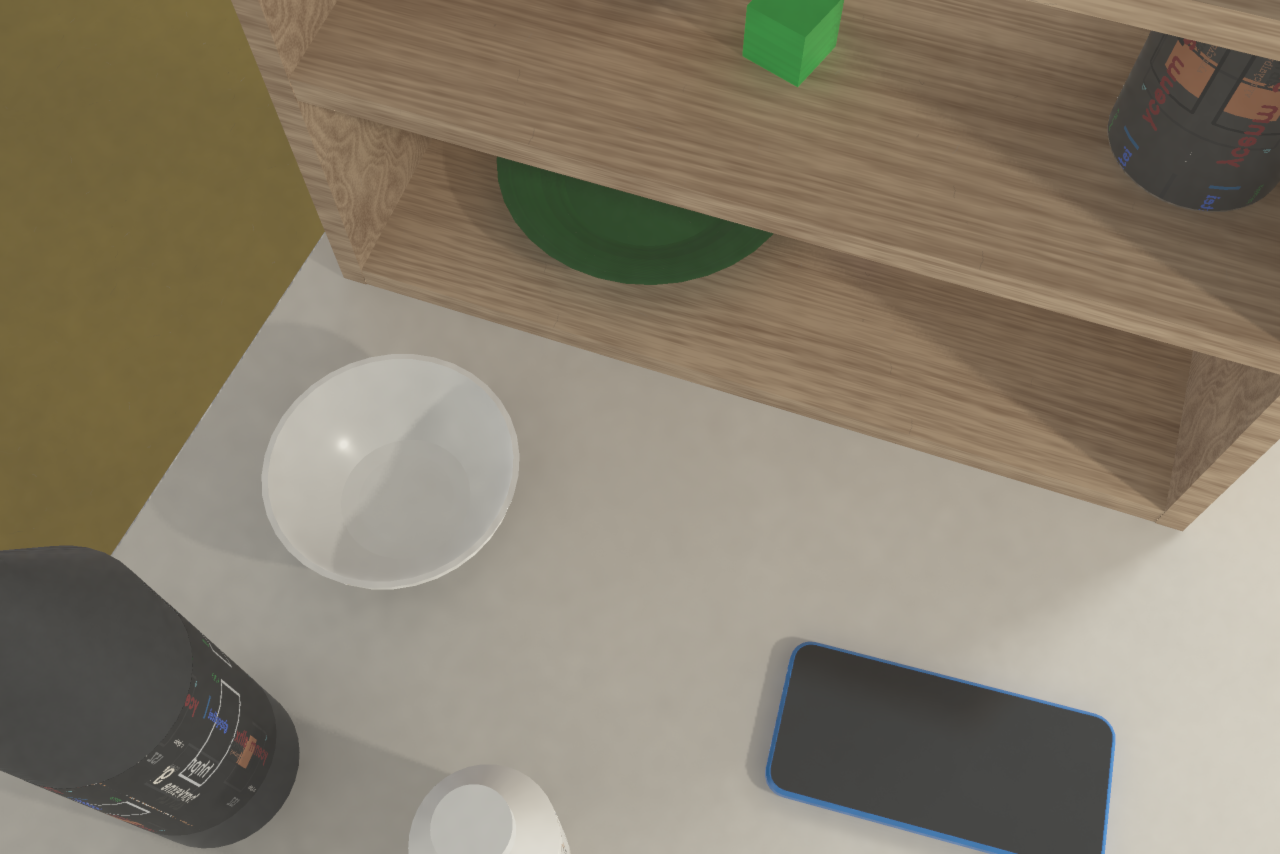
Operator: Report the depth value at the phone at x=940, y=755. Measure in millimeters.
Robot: 564
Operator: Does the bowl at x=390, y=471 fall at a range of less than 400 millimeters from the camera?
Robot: No.
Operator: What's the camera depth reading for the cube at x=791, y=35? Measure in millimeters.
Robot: 517
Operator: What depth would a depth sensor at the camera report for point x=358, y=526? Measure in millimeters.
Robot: 621
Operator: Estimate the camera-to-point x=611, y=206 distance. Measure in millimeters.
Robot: 693
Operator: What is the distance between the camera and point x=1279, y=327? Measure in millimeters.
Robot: 482
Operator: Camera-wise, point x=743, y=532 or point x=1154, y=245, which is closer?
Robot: point x=1154, y=245
